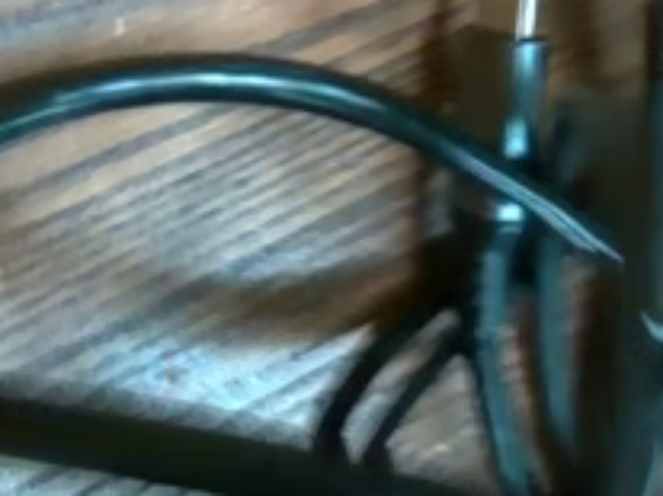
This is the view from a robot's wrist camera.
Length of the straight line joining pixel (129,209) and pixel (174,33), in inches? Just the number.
0.8
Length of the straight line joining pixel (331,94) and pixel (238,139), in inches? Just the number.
0.5
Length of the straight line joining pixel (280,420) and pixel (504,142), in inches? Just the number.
1.9
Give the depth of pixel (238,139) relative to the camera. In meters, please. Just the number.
0.124
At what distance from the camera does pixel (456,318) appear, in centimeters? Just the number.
14.6
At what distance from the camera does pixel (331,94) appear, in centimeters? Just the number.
12.4
